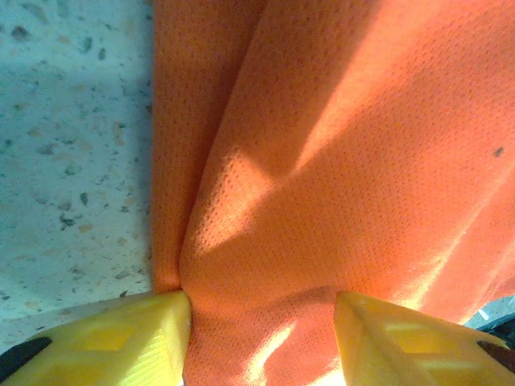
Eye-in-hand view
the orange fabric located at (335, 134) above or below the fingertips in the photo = Above.
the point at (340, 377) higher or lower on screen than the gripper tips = Lower.
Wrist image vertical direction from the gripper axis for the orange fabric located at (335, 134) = Up.
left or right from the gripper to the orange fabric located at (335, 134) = Right.
